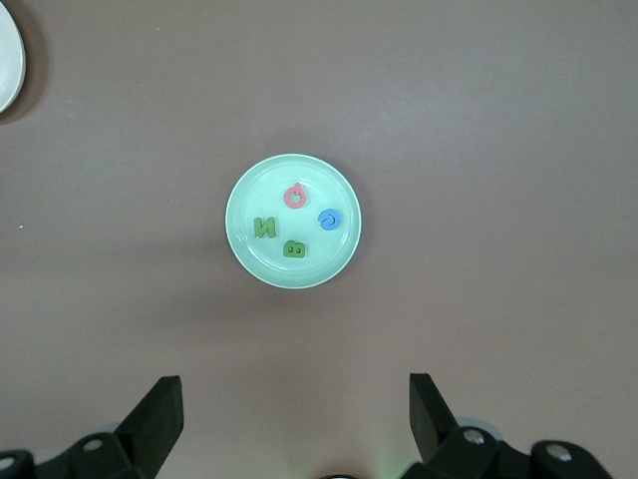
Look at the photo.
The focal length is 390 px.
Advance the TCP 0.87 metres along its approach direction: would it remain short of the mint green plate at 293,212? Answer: no
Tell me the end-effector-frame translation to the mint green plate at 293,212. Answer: It's 27 millimetres to the left, 55 millimetres up and 425 millimetres forward in the gripper's frame.
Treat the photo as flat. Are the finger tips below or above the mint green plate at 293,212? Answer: The finger tips appear below the mint green plate at 293,212 in the photo.
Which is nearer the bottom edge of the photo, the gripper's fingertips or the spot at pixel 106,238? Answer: The gripper's fingertips are nearer the bottom of the photo than the spot at pixel 106,238.
